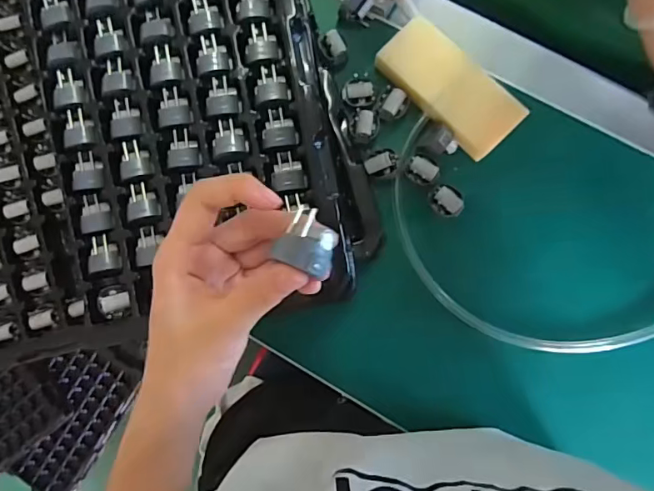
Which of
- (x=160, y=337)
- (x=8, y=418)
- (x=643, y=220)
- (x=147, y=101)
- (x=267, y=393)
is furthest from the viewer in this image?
(x=8, y=418)

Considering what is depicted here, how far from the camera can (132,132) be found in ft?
1.197

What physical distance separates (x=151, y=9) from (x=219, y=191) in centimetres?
21.7

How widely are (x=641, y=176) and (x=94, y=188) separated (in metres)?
0.421

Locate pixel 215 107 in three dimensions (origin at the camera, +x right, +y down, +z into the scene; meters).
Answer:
(-0.083, -0.103, 0.365)

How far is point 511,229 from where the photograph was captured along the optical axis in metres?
0.432

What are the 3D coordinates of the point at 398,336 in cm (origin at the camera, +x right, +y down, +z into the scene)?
(5.8, 7.5, 43.3)

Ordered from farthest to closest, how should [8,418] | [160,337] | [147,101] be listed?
[8,418] > [147,101] > [160,337]

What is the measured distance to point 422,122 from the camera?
426mm

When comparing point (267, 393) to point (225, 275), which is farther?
point (267, 393)

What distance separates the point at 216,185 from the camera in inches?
9.14

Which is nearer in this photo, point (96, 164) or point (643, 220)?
point (96, 164)

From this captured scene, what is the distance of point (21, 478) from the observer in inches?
44.97

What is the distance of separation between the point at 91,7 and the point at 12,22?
119mm

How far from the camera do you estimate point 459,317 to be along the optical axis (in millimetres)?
428

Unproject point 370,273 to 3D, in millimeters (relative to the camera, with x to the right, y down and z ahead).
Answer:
(35, 23, 434)

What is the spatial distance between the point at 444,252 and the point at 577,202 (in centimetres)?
10.9

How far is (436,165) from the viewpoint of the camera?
420 mm

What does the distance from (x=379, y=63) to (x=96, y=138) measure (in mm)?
234

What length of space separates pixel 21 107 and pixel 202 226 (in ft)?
0.969

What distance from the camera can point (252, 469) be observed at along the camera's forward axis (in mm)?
354

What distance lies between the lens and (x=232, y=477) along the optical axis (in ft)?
1.136
